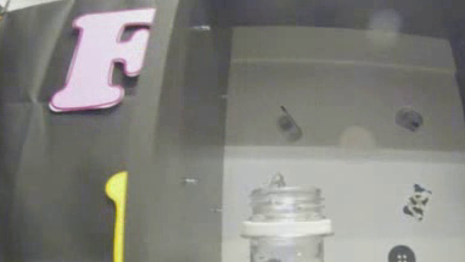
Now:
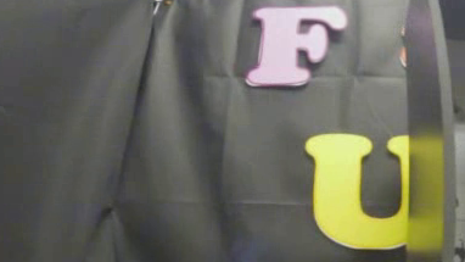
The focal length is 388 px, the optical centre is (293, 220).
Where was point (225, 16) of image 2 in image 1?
[47, 29]
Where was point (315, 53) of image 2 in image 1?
[133, 65]
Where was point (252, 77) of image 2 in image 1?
[57, 101]
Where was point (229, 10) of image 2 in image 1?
[53, 21]
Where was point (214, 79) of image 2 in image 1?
[16, 106]
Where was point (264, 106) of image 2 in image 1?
[65, 137]
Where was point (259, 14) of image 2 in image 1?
[80, 22]
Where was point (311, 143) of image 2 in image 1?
[111, 183]
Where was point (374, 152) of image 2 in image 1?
hidden
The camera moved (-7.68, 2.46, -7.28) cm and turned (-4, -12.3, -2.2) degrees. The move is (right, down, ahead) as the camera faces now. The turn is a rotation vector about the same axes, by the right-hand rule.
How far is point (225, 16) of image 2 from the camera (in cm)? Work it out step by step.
Match in image 1: (47, 29)
Lens distortion: too large to triangulate
Estimated depth ≈ 34.4 cm
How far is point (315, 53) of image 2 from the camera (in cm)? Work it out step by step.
Match in image 1: (133, 65)
Lens distortion: too large to triangulate
Estimated depth ≈ 33.0 cm
